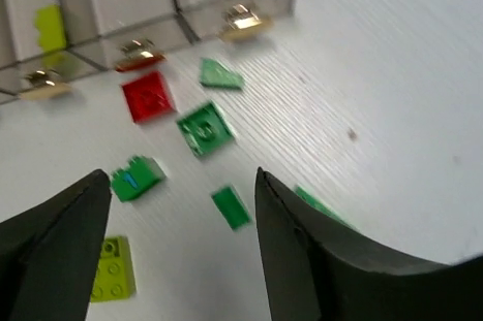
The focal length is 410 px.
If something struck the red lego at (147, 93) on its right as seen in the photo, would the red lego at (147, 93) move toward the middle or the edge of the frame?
The edge.
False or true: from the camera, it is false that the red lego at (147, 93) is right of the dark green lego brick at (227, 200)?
True.
